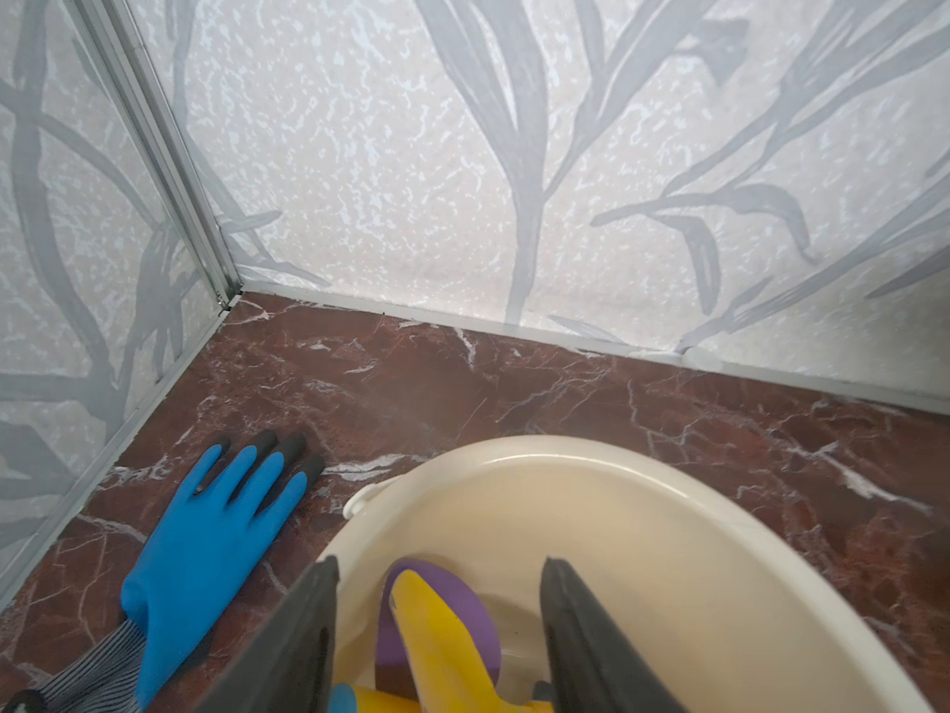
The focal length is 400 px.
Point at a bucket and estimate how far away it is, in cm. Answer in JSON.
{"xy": [746, 632], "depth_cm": 16.6}
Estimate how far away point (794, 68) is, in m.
0.29
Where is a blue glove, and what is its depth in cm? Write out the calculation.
Location: (211, 538)
Edge pixels: (157, 527), (241, 585)
Apparent size = sqrt((241 - 157)**2 + (585 - 527)**2) = 102 px
True size ~ 7.8 cm
Depth = focal length * true size / apparent size = 400 * 7.8 / 102 = 30.6 cm
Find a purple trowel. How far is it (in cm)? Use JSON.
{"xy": [393, 672], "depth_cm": 16.3}
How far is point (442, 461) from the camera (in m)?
0.17
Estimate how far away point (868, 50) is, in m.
0.28
